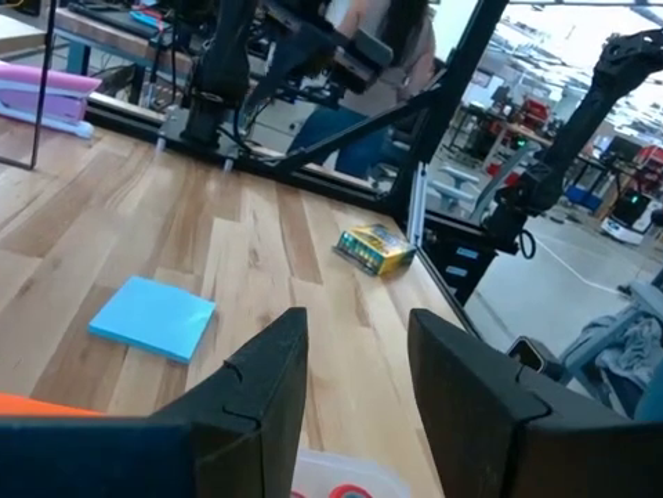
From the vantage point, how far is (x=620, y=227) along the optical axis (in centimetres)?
426.6

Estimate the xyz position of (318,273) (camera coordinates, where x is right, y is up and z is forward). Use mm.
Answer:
(-16, -29, 537)

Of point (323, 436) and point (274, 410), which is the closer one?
point (274, 410)

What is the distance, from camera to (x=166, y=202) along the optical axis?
21.69 inches

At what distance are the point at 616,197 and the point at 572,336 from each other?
2.01 m

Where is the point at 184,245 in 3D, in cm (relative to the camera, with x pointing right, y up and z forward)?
(-15.8, 0.4, 47.8)

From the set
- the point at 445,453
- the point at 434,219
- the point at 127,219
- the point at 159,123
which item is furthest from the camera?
the point at 434,219

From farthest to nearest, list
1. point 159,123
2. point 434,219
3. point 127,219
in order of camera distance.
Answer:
point 434,219, point 159,123, point 127,219

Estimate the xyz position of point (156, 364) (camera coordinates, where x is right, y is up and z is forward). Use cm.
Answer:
(-12.7, -8.4, 32.0)

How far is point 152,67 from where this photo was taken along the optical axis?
169.7cm

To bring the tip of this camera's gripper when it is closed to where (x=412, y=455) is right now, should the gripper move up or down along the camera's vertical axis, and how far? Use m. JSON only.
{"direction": "down", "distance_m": 0.136}

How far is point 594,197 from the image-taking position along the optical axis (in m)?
4.31

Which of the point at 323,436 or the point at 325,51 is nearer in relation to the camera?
the point at 323,436

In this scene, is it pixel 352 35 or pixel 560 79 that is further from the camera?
pixel 560 79

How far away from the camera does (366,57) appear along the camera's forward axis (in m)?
0.35

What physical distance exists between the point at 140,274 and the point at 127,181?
0.676 feet

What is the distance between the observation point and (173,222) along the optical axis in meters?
0.52

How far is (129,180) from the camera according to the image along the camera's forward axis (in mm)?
565

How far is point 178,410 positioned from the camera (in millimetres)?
60

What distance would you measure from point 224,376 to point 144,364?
28.0cm

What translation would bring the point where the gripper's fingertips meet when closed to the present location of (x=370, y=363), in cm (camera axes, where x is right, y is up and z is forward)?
(2.8, -8.7, 31.0)

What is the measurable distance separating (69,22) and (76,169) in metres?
1.39

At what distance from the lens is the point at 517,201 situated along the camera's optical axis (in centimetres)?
88.1

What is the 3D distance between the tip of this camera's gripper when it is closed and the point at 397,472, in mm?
254

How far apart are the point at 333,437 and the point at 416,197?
544 mm

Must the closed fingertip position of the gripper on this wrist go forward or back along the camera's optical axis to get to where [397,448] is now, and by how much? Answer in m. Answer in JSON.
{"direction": "forward", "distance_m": 0.229}

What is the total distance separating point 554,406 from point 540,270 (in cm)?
424.8
